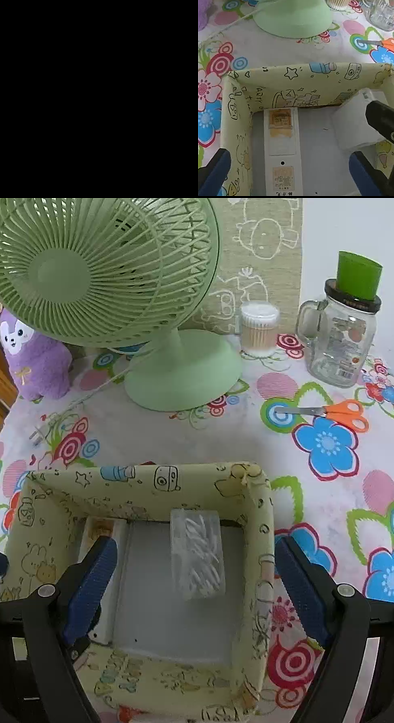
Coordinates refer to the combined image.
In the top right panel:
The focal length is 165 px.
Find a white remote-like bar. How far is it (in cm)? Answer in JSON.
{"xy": [283, 154], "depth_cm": 18.9}
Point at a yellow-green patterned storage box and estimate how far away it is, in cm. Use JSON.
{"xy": [357, 71], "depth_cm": 16.2}
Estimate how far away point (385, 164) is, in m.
0.18
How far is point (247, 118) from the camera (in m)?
0.19
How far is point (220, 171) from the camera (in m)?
0.09
